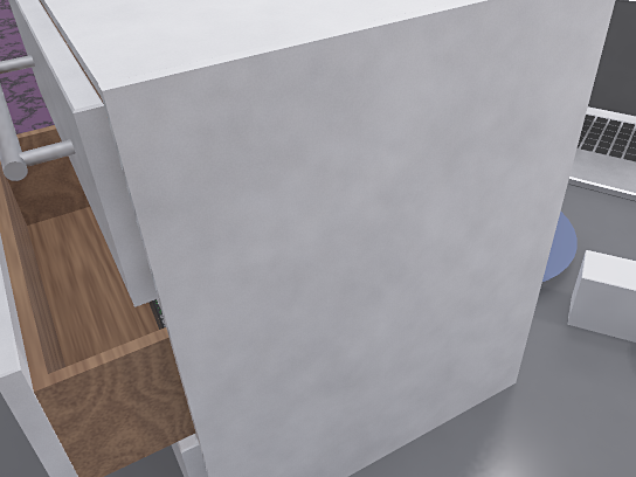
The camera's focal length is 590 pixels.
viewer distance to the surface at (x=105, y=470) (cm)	35.4
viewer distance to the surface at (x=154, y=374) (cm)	33.1
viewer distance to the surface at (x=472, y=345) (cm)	46.8
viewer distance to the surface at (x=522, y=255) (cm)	43.2
